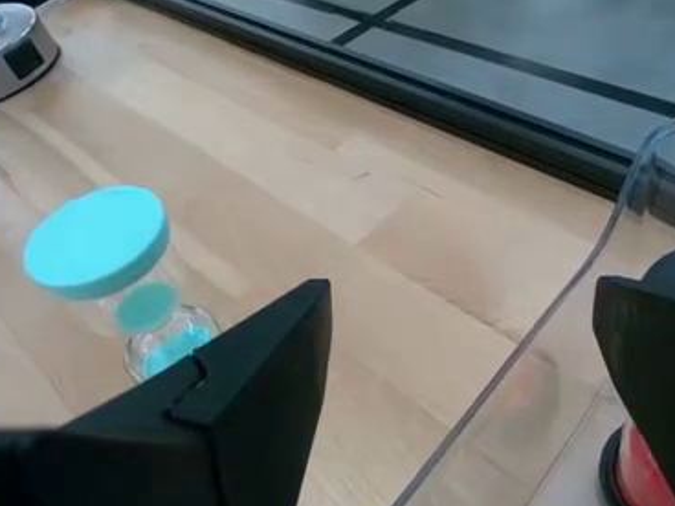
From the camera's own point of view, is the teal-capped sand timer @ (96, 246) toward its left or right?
Left

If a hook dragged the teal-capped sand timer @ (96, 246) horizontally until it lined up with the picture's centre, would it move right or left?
Right

